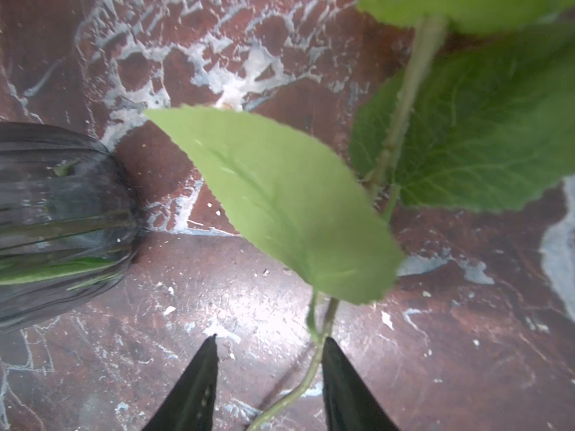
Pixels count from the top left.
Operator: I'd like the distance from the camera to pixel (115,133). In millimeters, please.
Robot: 149 millimeters.
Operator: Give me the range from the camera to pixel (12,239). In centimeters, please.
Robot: 9.4 centimeters.
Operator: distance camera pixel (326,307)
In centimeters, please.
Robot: 13.2 centimeters.
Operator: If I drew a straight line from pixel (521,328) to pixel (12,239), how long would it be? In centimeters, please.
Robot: 22.1 centimeters.
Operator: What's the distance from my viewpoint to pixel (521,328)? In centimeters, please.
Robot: 11.3 centimeters.
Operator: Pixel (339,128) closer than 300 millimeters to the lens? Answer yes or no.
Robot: Yes.
